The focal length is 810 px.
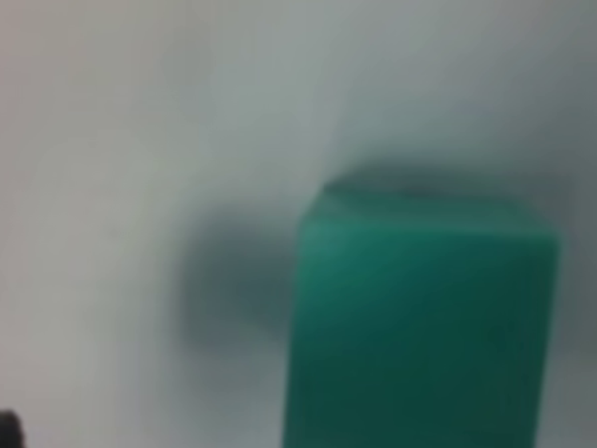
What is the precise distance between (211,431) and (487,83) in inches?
3.30

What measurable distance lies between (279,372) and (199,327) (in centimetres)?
1.8

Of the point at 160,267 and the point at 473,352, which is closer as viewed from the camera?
the point at 473,352

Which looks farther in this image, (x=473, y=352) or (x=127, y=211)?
(x=127, y=211)

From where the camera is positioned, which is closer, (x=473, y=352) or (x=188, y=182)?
(x=473, y=352)

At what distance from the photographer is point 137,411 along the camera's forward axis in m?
0.159

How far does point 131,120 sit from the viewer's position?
15.1 centimetres

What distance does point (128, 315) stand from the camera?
156mm

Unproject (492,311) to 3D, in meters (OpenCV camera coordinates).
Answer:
(0.029, 0.013, 0.120)

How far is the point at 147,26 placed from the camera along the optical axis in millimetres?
148

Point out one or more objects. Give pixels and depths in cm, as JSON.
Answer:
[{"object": "teal cube", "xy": [417, 335], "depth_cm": 12.2}]

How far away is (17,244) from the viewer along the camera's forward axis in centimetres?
15.5

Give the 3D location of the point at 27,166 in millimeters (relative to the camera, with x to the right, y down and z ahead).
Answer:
(-50, -11, 153)

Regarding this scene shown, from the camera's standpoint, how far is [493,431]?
4.82 inches

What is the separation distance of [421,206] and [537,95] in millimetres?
30

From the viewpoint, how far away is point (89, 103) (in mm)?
151

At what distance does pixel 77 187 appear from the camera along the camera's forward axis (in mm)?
153
